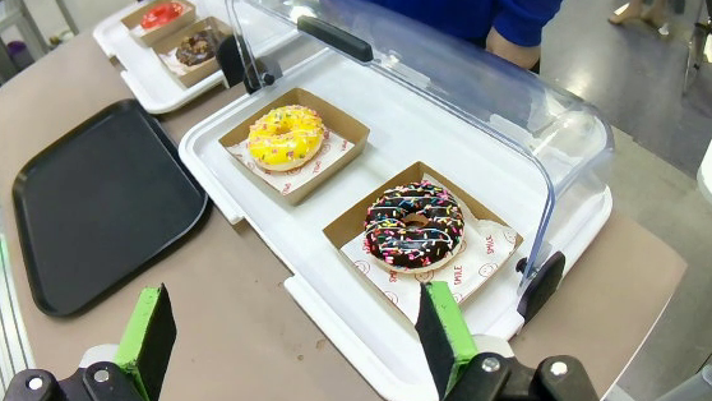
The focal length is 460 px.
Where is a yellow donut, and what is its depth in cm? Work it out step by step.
Location: (286, 138)
Edges: (254, 159), (317, 116)
Size in pixels = sqrt((317 - 254)^2 + (159 - 116)^2) = 76 px
True size ≈ 9.1 cm
Depth = focal length * true size / size in pixels = 460 * 9.1 / 76 = 55.1 cm
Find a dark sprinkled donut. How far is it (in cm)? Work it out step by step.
Location: (414, 225)
Edges: (365, 226), (463, 226)
Size in pixels = 463 - 365 = 98 px
True size ≈ 9.3 cm
Depth = focal length * true size / size in pixels = 460 * 9.3 / 98 = 43.7 cm
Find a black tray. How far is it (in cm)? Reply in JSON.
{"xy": [107, 197], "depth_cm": 58.7}
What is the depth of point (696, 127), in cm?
135.7
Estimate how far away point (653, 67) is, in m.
1.627
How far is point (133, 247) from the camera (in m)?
0.515
